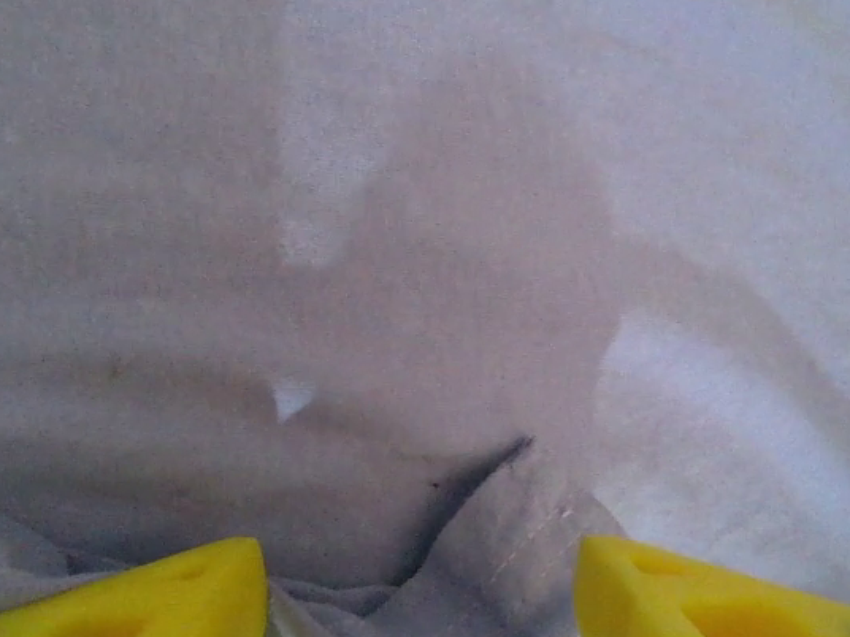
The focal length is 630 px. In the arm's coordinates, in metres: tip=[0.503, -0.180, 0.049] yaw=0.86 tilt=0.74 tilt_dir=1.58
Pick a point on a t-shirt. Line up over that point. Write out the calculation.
T-shirt: at (425, 276)
Spot straight below the gripper: (346, 531)
Error right in the picture ≈ 0.016 m
Error up in the picture ≈ 0.047 m
Picture right, in the arm's axes = (cos(yaw), sin(yaw)) = (cos(0.86), sin(0.86)) = (0.652, 0.758)
Picture up, in the arm's axes = (-sin(yaw), cos(yaw)) = (-0.758, 0.652)
Move = error right × picture right + error up × picture up = 0.016 × (0.652, 0.758) + 0.047 × (-0.758, 0.652) = (-0.025, 0.043) m
Goal = tip + move = (0.503, -0.180) + (-0.025, 0.043) = (0.478, -0.137) m
Distance to move = √((-0.025)² + 0.043²) = 0.050 m
Lined up to begin with (within 0.02 m)? 0.050 ≥ 0.02, so no
